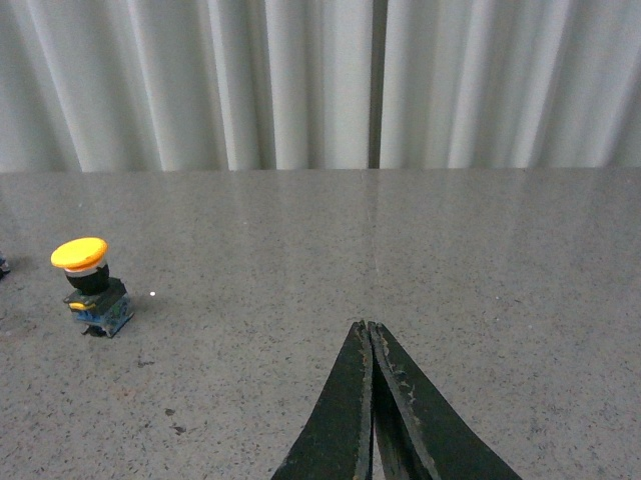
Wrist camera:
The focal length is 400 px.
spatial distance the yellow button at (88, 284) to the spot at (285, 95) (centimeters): 44.6
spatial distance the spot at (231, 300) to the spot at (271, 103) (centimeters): 41.3
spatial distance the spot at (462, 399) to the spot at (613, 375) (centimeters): 12.0
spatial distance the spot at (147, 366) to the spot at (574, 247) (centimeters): 45.9
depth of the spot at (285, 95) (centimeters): 64.1
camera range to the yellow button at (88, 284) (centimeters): 31.0
